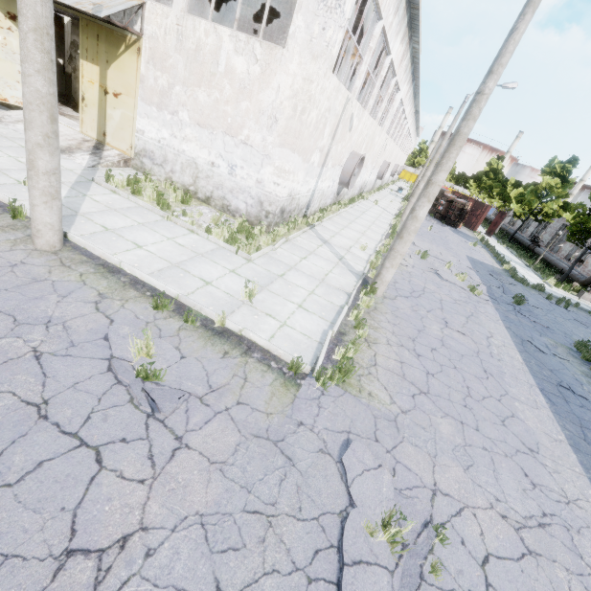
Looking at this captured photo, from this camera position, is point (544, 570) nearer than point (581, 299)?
Yes

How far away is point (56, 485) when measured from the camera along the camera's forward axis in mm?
3043

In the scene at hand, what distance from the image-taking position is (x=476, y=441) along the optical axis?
5.69 metres

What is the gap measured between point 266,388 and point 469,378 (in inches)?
211

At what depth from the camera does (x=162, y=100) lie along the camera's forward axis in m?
10.9

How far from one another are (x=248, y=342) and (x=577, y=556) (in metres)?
5.84

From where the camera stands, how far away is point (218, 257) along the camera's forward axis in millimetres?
8413

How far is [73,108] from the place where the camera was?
16.3 metres

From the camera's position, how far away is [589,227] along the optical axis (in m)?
20.6

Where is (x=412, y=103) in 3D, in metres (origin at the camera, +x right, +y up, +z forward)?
(12.28, 20.14, 32.36)

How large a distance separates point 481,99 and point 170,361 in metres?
8.89

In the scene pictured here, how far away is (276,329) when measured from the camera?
6.51 metres

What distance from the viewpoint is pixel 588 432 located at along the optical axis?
7.27 meters

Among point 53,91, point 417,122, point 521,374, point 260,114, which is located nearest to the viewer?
point 53,91

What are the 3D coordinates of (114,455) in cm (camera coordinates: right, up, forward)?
(-204, -180, 344)

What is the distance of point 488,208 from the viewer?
114 feet

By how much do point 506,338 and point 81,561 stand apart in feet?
39.7

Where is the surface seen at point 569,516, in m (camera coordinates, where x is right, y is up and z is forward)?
(4.39, -3.55, 4.93)

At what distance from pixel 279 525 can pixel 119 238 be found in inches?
276

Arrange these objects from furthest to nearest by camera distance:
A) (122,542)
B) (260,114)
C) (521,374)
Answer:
(260,114) → (521,374) → (122,542)

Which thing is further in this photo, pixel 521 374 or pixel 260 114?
pixel 260 114

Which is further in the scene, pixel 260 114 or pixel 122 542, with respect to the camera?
pixel 260 114

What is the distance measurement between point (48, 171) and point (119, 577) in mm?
6149
